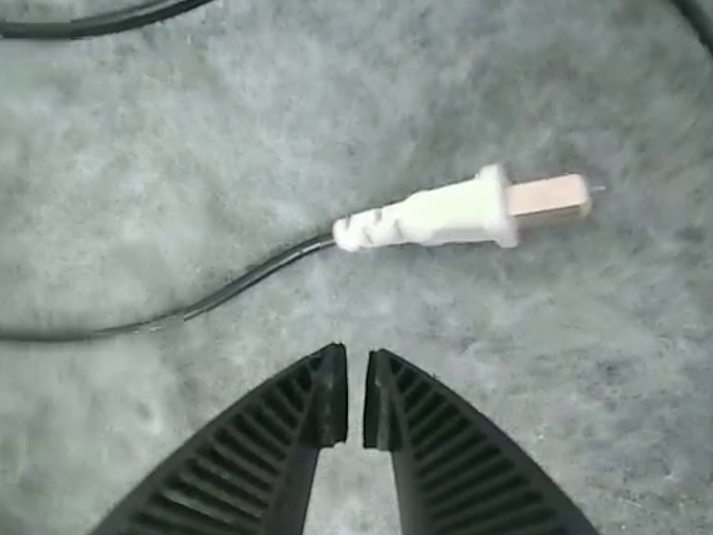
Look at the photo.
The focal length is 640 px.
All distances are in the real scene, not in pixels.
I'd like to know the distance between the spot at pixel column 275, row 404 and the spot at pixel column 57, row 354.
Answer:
8.1 cm
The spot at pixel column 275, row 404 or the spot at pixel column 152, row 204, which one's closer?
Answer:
the spot at pixel column 275, row 404
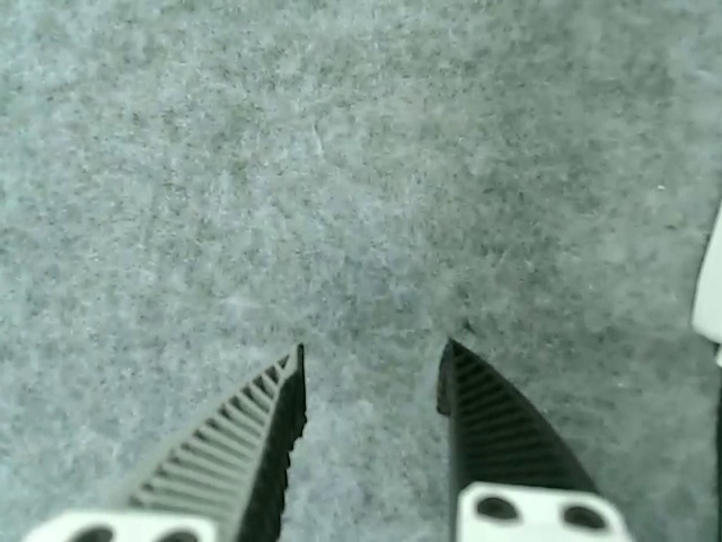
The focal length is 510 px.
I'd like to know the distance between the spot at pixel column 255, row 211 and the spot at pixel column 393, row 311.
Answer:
5.2 cm
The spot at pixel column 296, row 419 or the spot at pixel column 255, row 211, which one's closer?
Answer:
the spot at pixel column 296, row 419
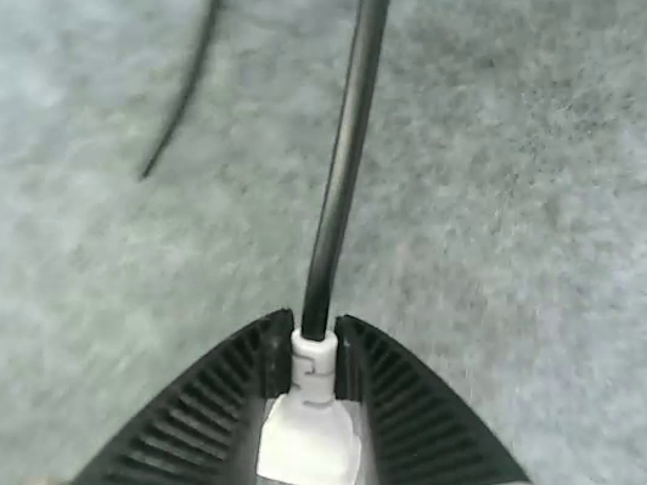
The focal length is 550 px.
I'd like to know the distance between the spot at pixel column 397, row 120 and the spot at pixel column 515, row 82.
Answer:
3.3 cm
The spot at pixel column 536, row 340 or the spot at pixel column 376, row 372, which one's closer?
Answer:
the spot at pixel column 376, row 372
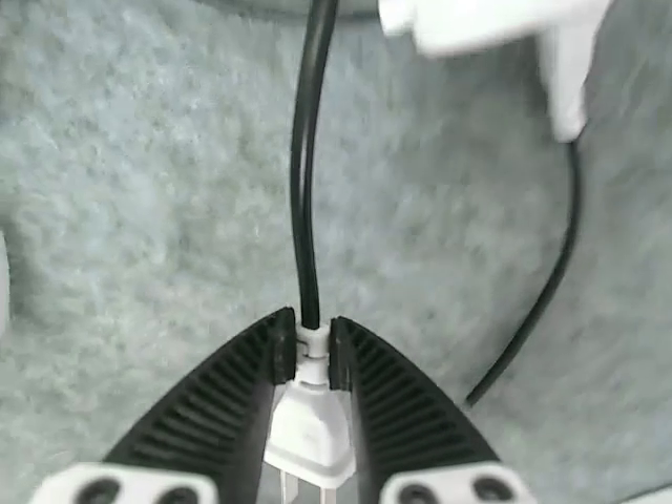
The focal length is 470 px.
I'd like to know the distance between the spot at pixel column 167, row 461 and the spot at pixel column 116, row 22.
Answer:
13.4 cm
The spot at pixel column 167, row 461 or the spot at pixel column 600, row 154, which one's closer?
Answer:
the spot at pixel column 167, row 461
